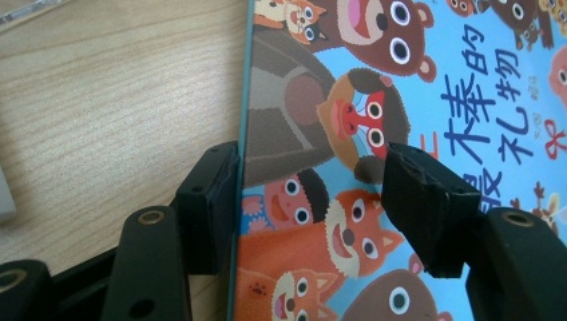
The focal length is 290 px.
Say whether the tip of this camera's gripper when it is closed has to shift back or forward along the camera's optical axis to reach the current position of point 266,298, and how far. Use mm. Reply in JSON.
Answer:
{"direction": "back", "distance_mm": 21}

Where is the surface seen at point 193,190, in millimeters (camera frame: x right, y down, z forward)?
(-22, 7, 69)

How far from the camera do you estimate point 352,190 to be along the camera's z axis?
0.110m

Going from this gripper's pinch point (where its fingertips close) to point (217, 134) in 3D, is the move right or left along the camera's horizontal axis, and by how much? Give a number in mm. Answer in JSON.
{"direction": "left", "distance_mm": 34}

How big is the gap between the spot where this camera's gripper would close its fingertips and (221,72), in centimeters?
4.9

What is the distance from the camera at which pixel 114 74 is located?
0.098 metres

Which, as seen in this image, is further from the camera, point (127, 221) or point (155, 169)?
point (155, 169)

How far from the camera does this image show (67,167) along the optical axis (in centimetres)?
8.9

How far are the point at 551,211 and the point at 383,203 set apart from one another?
0.141 meters

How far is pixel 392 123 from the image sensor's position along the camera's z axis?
5.02 inches

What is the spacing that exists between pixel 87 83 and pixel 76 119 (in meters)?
0.013

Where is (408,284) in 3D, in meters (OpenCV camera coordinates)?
(0.051, 0.050, 0.117)

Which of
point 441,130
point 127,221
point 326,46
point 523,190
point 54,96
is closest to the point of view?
point 127,221

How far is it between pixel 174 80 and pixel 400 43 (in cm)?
10.6

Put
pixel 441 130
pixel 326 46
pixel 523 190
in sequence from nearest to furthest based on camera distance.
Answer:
pixel 326 46 → pixel 441 130 → pixel 523 190

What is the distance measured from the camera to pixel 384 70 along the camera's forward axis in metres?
0.131

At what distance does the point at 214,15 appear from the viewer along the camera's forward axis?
11.5 centimetres

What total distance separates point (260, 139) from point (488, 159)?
13.5 centimetres

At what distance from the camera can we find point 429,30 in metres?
0.153

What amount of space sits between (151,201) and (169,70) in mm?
47

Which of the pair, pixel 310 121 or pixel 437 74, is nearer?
pixel 310 121

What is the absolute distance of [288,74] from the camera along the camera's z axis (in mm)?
104

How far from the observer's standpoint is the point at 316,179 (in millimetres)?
103

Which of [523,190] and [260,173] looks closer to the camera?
[260,173]

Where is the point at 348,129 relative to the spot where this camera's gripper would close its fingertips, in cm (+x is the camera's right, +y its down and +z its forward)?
(1.6, -1.4, 0.3)

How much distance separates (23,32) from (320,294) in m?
0.126

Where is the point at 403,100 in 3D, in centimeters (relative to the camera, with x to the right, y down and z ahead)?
(5.5, -2.8, 13.4)
